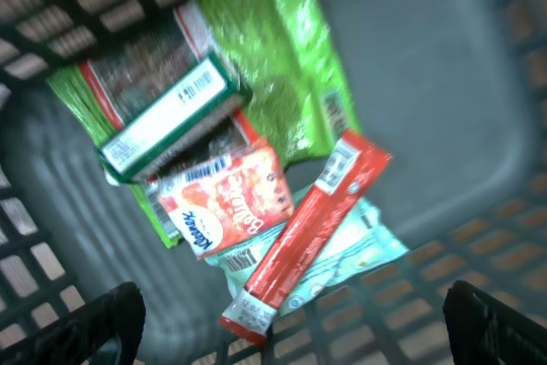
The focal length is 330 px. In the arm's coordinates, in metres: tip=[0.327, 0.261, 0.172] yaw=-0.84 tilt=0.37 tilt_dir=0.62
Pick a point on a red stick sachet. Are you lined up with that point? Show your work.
Red stick sachet: at (358, 161)
Spot straight below the gripper: (287, 221)
Offset right in the image ~ 0.043 m
Offset up in the image ~ 0.037 m
Image right, in the arm's axes = (cos(yaw), sin(yaw)) = (cos(-0.84), sin(-0.84)) = (0.667, -0.745)
Image up, in the arm's axes = (-sin(yaw), cos(yaw)) = (0.745, 0.667)
Move = offset right * image right + offset up * image up = 0.043 * (0.667, -0.745) + 0.037 * (0.745, 0.667) = (0.056, -0.007) m
New position = tip + move = (0.327, 0.261) + (0.056, -0.007) = (0.383, 0.254) m
Length of the move = sqrt(0.056**2 + (-0.007)**2) = 0.056 m
Lined up (within 0.02 m)? 0.056 >= 0.02, so no
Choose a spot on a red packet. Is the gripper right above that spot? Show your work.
Red packet: at (225, 199)
Spot straight below the gripper: (287, 221)
Offset right in the image ~ -0.038 m
Offset up in the image ~ 0.015 m
Image right, in the arm's axes = (cos(yaw), sin(yaw)) = (cos(-0.84), sin(-0.84)) = (0.667, -0.745)
Image up, in the arm's axes = (-sin(yaw), cos(yaw)) = (0.745, 0.667)
Move = offset right * image right + offset up * image up = -0.038 * (0.667, -0.745) + 0.015 * (0.745, 0.667) = (-0.014, 0.038) m
New position = tip + move = (0.327, 0.261) + (-0.014, 0.038) = (0.313, 0.299) m
Length of the move = sqrt((-0.014)**2 + 0.038**2) = 0.040 m
Lined up (within 0.02 m)? 0.040 >= 0.02, so no
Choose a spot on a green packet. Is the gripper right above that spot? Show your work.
Green packet: at (364, 246)
Spot straight below the gripper: (287, 221)
Offset right in the image ~ 0.052 m
Offset up in the image ~ -0.020 m
Image right, in the arm's axes = (cos(yaw), sin(yaw)) = (cos(-0.84), sin(-0.84)) = (0.667, -0.745)
Image up, in the arm's axes = (-sin(yaw), cos(yaw)) = (0.745, 0.667)
Move = offset right * image right + offset up * image up = 0.052 * (0.667, -0.745) + (-0.020) * (0.745, 0.667) = (0.020, -0.052) m
New position = tip + move = (0.327, 0.261) + (0.020, -0.052) = (0.347, 0.209) m
Length of the move = sqrt(0.020**2 + (-0.052)**2) = 0.056 m
Lined up (within 0.02 m)? 0.056 >= 0.02, so no
